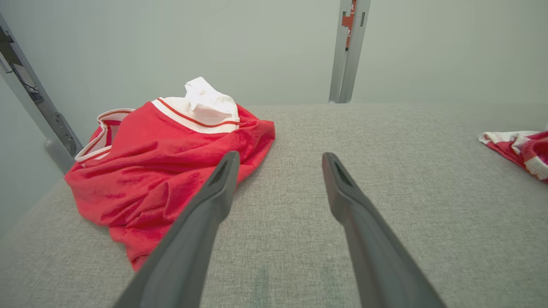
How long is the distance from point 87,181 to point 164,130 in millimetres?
90

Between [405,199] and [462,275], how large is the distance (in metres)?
0.069

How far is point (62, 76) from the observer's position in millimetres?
643

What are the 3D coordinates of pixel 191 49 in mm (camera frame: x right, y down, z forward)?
(-245, -290, 608)

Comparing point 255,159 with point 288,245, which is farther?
point 255,159

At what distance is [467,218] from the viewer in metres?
0.180

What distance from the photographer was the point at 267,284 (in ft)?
0.486

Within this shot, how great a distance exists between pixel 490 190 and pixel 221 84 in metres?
0.657

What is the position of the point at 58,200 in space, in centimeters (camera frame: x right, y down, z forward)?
(-24.9, 6.1, 22.8)

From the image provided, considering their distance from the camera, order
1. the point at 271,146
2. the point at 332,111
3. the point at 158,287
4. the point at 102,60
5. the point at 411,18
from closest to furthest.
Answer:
the point at 158,287 → the point at 271,146 → the point at 332,111 → the point at 411,18 → the point at 102,60

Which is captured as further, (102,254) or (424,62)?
(424,62)

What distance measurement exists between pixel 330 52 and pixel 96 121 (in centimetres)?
84.7

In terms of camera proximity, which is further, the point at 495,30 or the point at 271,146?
the point at 495,30

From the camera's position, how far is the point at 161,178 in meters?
0.180

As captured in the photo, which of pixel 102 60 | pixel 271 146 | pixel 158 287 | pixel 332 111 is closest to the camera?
pixel 158 287

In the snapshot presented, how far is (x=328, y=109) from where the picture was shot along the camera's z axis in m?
0.372

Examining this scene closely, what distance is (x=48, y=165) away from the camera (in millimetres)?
538

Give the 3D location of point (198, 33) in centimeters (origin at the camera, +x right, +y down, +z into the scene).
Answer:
(-21.7, -32.6, 58.5)

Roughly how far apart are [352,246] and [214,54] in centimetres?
66.3

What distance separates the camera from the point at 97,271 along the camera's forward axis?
0.158 m

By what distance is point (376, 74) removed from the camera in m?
0.655

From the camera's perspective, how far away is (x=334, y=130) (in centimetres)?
30.3

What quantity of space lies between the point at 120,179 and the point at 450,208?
299mm
